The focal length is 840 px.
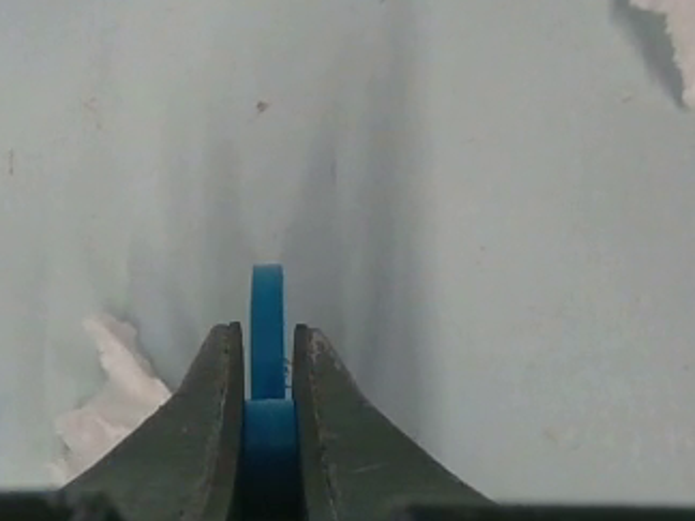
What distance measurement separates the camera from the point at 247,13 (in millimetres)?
302

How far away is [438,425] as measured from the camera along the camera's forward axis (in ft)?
0.84

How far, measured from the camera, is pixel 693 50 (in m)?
0.26

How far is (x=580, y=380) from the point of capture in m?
0.25

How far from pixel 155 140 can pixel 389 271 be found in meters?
0.10

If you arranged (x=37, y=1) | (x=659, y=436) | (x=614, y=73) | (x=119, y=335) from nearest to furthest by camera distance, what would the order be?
(x=659, y=436)
(x=614, y=73)
(x=119, y=335)
(x=37, y=1)

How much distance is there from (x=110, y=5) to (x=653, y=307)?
0.22m

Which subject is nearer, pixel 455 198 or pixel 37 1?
pixel 455 198

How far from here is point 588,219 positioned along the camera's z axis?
0.843 feet

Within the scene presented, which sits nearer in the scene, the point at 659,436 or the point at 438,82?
the point at 659,436

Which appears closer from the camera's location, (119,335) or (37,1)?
(119,335)

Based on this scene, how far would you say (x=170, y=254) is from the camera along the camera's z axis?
292 mm

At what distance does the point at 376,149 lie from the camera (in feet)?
0.92

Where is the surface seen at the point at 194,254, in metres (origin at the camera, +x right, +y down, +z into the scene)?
(-0.054, -0.002, 0.289)

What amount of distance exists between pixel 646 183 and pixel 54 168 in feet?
0.68

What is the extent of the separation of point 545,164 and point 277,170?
0.09 m

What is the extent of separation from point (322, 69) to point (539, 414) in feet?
0.44

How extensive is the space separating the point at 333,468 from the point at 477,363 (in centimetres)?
17.5

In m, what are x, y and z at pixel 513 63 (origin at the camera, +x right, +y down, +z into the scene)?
(0.053, -0.063, 0.272)

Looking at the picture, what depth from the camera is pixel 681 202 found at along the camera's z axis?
25.1 cm

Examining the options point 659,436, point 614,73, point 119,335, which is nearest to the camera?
point 659,436

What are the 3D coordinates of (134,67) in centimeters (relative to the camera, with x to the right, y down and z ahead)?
(-8.1, -7.3, 31.1)

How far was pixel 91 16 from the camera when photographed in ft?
1.05
